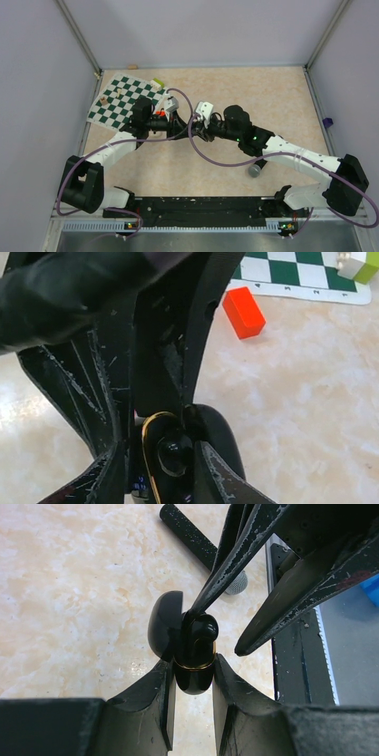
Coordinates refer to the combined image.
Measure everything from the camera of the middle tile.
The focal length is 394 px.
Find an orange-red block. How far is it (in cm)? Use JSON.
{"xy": [245, 311], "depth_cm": 42.1}
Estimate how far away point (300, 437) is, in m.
0.40
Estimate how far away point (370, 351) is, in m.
0.45
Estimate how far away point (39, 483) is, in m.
0.34
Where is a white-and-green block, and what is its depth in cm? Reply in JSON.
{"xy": [360, 254], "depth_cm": 47.0}
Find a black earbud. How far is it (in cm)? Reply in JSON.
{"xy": [174, 453], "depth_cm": 15.5}
